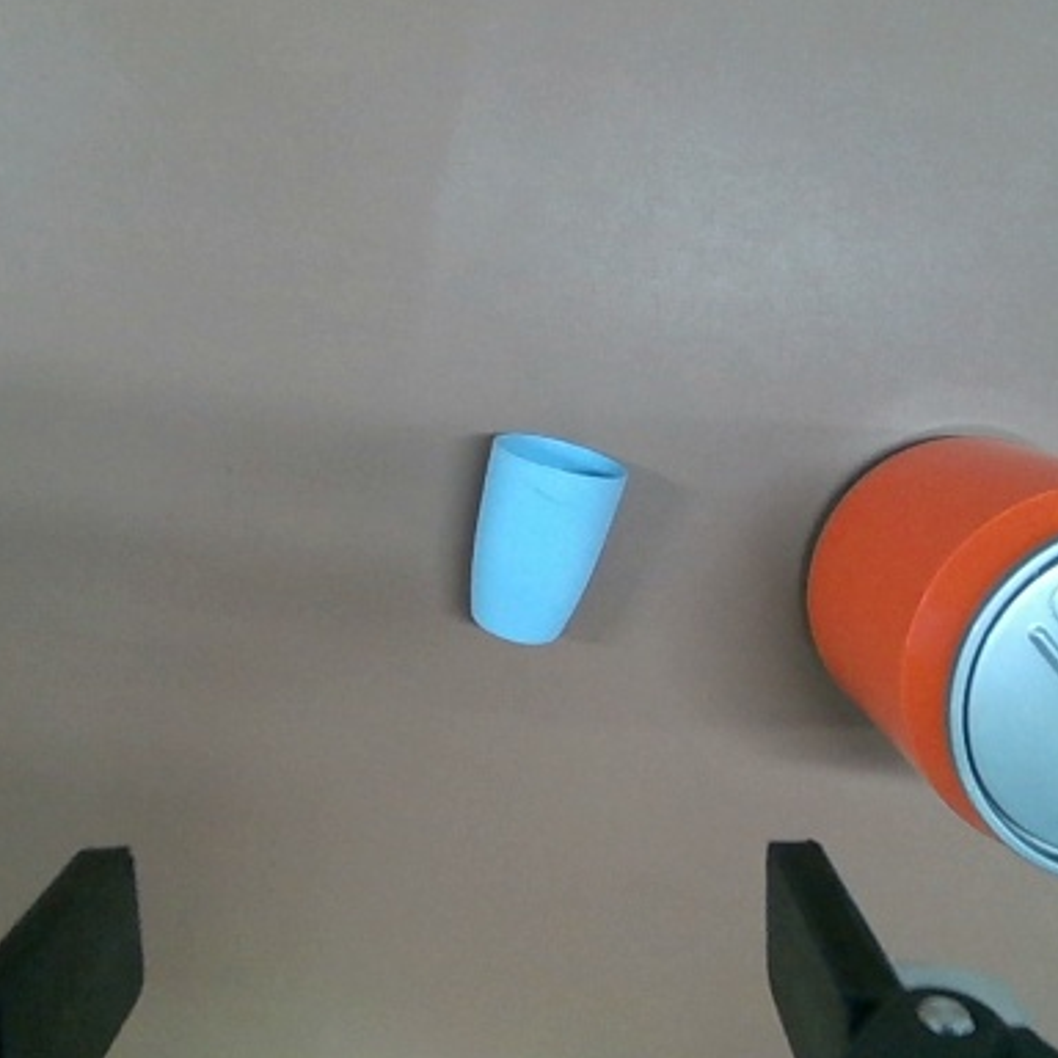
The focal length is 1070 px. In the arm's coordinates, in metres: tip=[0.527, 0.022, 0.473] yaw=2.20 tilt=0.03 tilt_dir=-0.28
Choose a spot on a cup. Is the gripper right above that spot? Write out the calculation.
Cup: at (552, 494)
Spot straight below the gripper: (518, 477)
Offset right in the image ≈ 0.019 m
Offset up in the image ≈ -0.009 m
Image right, in the arm's axes = (cos(yaw), sin(yaw)) = (cos(2.20), sin(2.20)) = (-0.589, 0.808)
Image up, in the arm's axes = (-sin(yaw), cos(yaw)) = (-0.808, -0.589)
Move = offset right × image right + offset up × image up = 0.019 × (-0.589, 0.808) + (-0.009) × (-0.808, -0.589) = (-0.004, 0.021) m
Goal = tip + move = (0.527, 0.022) + (-0.004, 0.021) = (0.523, 0.043) m
Length of the move = √((-0.004)² + 0.021²) = 0.021 m
Lined up (within 0.02 m)? 0.021 ≥ 0.02, so no
